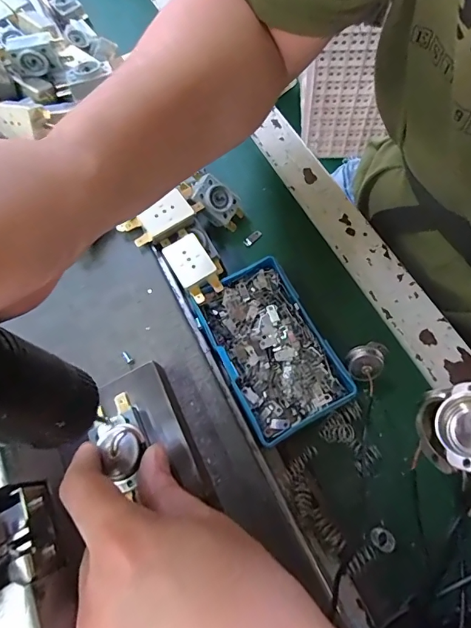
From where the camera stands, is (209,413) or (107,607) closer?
(107,607)

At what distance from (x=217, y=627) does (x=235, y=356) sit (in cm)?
17.0

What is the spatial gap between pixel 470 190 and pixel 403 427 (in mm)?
167

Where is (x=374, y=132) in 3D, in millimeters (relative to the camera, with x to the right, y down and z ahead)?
(370, -487, 1043)

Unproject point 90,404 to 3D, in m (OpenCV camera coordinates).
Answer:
(-0.064, 0.037, 0.203)

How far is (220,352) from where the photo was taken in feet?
0.98

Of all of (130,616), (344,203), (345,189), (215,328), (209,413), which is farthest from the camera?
(345,189)

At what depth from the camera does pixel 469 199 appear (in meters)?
0.27

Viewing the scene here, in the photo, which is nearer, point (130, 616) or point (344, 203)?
point (130, 616)

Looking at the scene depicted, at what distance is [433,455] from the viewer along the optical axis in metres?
0.18

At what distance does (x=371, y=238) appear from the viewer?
1.109 ft

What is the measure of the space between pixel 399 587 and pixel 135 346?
0.701 ft

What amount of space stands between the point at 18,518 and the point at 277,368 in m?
0.17

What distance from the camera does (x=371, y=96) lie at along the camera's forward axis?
94.3cm

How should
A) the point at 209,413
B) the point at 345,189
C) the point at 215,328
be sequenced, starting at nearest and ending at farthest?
the point at 209,413 < the point at 215,328 < the point at 345,189

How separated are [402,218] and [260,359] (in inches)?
6.85

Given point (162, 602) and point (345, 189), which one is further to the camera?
point (345, 189)

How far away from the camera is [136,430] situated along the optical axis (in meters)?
0.25

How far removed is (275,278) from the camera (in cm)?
31.8

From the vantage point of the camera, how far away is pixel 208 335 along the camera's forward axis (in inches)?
12.01

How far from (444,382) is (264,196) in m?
0.20

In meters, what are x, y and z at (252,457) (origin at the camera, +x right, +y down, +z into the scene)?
(0.011, 0.083, 0.279)

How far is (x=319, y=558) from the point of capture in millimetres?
280
